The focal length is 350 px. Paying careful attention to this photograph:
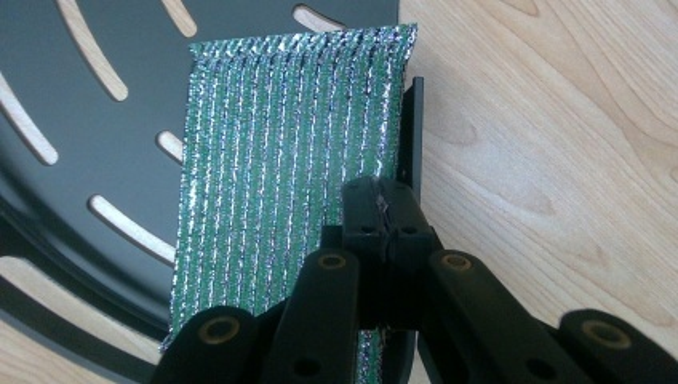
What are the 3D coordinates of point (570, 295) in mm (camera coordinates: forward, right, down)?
(168, 113, 50)

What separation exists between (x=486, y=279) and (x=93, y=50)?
0.573 ft

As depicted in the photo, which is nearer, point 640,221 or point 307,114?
point 307,114

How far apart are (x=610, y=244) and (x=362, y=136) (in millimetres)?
141

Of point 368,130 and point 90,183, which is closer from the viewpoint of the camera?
point 368,130

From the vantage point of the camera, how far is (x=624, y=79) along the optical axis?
0.165 metres

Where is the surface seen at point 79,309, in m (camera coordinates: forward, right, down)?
(0.152, -0.114, 0.052)

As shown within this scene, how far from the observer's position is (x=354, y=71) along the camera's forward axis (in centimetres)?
11.7

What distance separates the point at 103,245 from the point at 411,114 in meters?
0.141

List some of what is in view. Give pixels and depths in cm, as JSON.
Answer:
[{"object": "tray", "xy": [95, 136], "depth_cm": 14.9}]

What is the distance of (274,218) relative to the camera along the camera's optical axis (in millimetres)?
125

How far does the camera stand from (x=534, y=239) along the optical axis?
16.5 cm

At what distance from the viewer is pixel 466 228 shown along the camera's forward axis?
16.3 cm

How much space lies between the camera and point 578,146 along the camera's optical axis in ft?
0.540

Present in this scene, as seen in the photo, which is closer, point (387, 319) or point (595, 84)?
point (387, 319)

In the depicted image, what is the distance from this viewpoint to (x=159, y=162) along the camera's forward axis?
5.96 inches

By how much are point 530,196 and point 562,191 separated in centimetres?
1.6

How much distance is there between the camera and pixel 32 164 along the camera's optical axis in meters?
0.148
